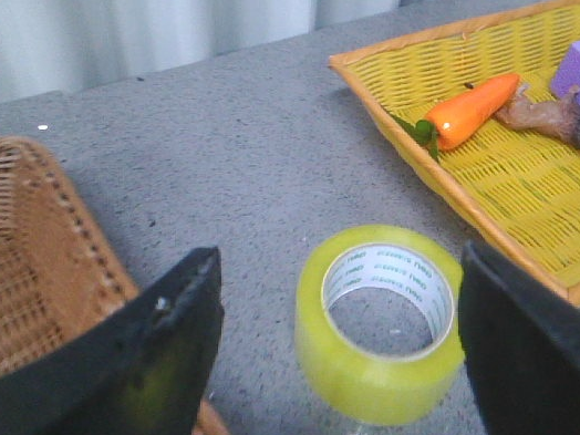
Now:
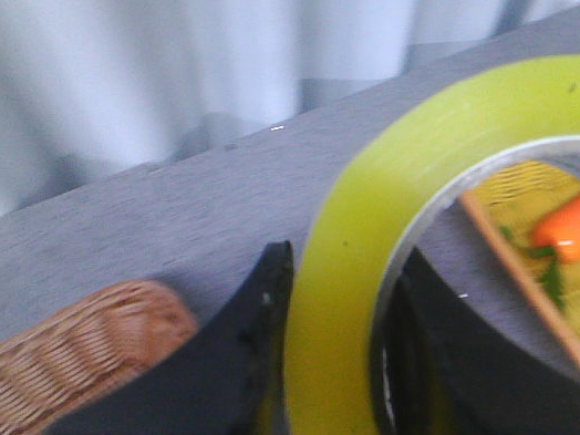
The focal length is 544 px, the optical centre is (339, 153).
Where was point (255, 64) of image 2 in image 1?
out of view
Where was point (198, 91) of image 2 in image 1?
[108, 28]
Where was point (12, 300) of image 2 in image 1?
out of view
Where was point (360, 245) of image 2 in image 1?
moved
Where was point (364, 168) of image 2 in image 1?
moved
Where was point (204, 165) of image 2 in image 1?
[111, 91]
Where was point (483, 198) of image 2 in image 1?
[374, 97]
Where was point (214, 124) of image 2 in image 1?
[127, 69]
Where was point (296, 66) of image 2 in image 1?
[201, 3]
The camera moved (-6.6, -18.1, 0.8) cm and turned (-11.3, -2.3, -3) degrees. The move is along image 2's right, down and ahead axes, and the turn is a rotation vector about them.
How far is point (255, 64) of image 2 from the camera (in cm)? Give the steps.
Same point in image 1: out of view, so can't triangulate
Estimated depth: about 49.2 cm
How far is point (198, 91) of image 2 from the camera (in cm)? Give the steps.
Same point in image 1: (108, 28)
Lens distortion: small
Corrected for the turn = (108, 28) rotated by (11.3, 2.3, 3) degrees = (128, -101)
Shift in y = -101 - 91 = -192 px
Pixels from centre = -101 - 153 = -254 px
Depth = (focal length * move down - pixels from centre * move ahead) / shift = (544 * (-18.1) - (-254) * 0.8) / (-192) = (-9846.4 - (-203.2)) / (-192) = -9643.2 / (-192) = 50.2 cm
